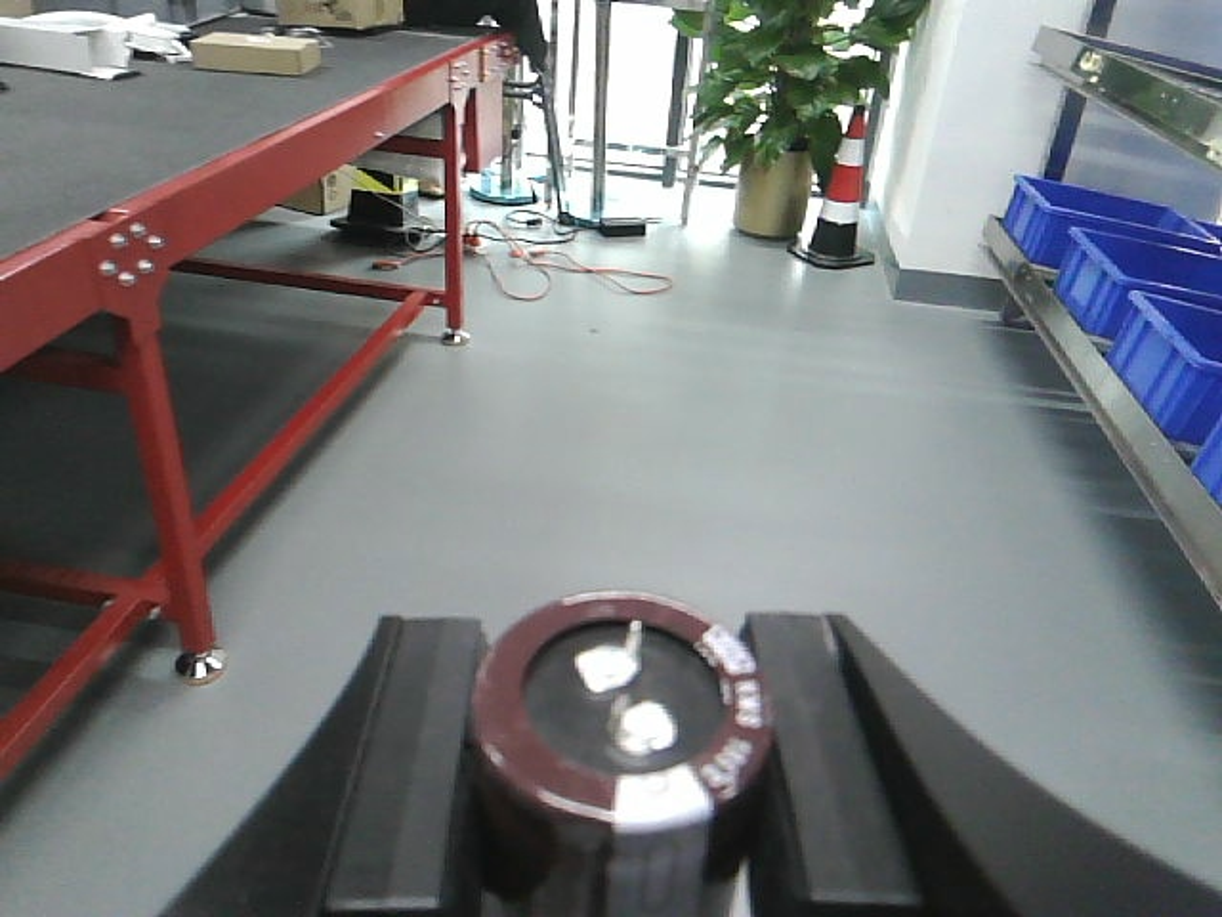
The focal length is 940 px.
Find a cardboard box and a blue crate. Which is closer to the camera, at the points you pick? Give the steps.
Cardboard box: at (281, 56), depth ~ 193.1 cm
Blue crate: at (1045, 209), depth ~ 248.6 cm
Depths: 193.1 < 248.6
Closer: cardboard box
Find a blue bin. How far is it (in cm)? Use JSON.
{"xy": [1165, 354], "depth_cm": 172.8}
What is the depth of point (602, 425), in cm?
229.0
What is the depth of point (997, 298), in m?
3.029
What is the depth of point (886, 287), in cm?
312.3
